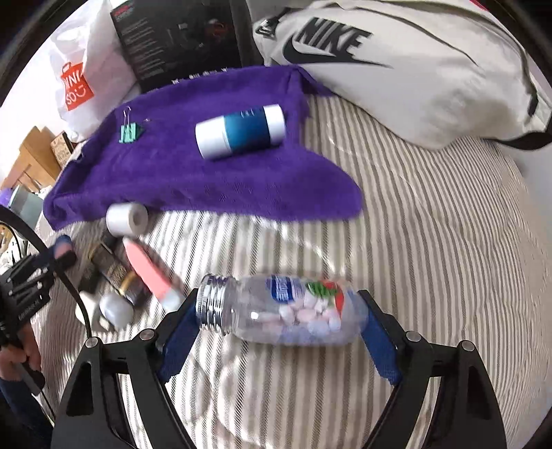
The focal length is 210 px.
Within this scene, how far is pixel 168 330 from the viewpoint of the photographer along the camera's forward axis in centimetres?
7.1

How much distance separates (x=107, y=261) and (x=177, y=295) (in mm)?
81

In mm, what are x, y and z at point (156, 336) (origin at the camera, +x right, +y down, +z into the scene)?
(-49, 40, 67)

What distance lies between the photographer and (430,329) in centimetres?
10.8

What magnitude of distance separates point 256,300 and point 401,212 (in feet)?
0.420

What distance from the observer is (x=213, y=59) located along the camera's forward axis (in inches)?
9.71

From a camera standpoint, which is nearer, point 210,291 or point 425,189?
point 210,291

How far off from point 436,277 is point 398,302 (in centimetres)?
3.9

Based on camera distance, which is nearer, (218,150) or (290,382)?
(290,382)

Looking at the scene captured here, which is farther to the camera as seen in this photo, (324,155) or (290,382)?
(324,155)

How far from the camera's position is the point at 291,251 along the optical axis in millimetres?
143

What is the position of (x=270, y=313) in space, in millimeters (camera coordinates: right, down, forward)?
(-4, 35, 92)

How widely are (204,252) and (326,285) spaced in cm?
9.3

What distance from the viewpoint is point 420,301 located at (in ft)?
0.386

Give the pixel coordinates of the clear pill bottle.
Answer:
(281,311)

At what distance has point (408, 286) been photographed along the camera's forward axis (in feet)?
0.405

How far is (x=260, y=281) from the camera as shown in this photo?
0.101 meters

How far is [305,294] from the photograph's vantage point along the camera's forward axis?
0.096 m
